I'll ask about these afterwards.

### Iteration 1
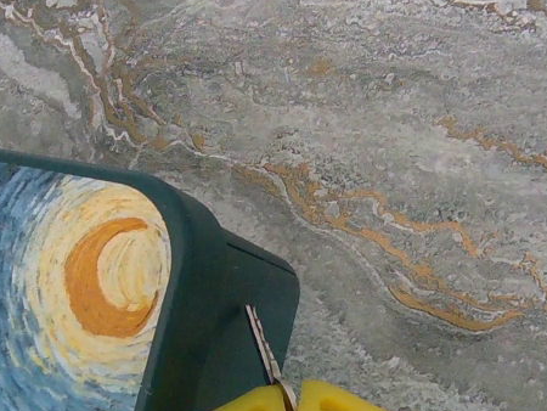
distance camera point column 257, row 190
It's about 15.8 cm away.
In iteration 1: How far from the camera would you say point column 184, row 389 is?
It's about 7.9 cm away.
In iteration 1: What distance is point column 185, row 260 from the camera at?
Point column 185, row 260 sits about 7.4 cm away.

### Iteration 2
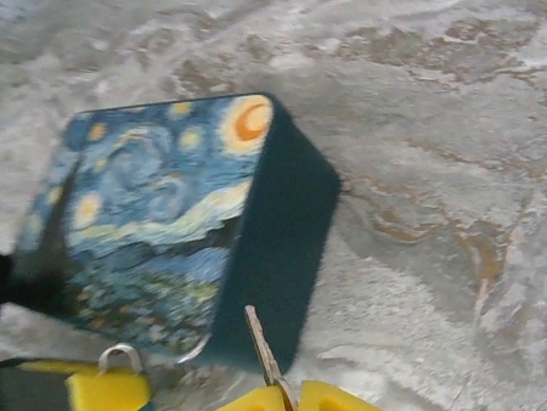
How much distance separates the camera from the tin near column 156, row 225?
The tin near column 156, row 225 sits about 23.1 cm away.
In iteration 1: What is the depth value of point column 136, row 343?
Approximately 7.2 cm.

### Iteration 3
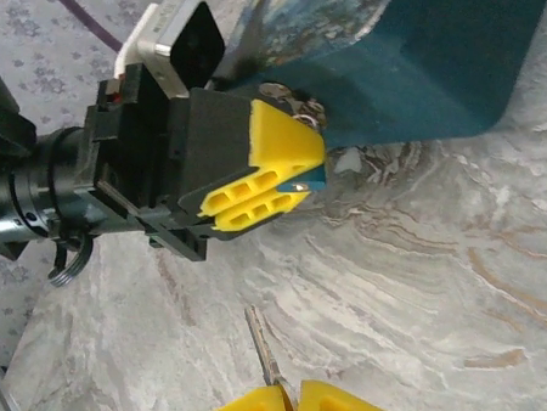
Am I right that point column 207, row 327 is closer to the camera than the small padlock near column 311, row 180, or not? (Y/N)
N.

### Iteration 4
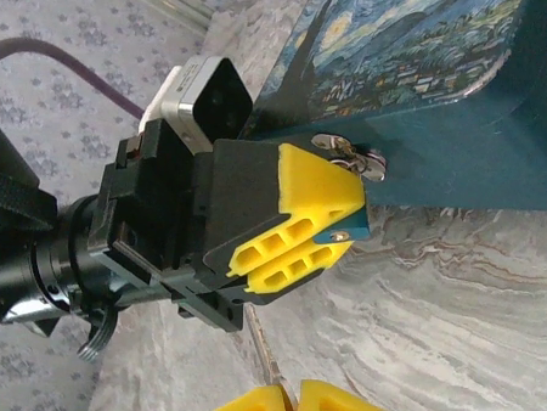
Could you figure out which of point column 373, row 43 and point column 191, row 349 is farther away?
Point column 191, row 349 is the farther one.
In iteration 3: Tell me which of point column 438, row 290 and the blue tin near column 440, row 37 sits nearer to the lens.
The blue tin near column 440, row 37.
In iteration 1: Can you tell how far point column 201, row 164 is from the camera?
Somewhere near 16.7 cm.
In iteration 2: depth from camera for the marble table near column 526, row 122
Depth: 23.8 cm.
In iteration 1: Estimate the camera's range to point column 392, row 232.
Close to 14.0 cm.
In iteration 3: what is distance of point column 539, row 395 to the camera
I'd estimate 16.3 cm.
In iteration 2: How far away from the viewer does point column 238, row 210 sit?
20.7 cm from the camera.
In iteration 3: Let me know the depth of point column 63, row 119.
Roughly 76.5 cm.
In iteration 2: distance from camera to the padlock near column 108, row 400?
Somewhere near 22.9 cm.
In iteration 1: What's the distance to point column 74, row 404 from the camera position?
It's about 7.3 cm away.
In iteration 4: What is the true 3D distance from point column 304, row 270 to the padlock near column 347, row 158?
Roughly 5.5 cm.
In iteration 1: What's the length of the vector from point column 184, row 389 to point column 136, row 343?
Somewhere around 1.4 cm.
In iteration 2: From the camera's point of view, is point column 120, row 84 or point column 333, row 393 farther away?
Point column 120, row 84 is deeper.
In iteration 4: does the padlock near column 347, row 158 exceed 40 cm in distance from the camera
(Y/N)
N.
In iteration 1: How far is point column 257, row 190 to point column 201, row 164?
They're about 2.4 cm apart.
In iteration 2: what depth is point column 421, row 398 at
Depth: 20.8 cm.
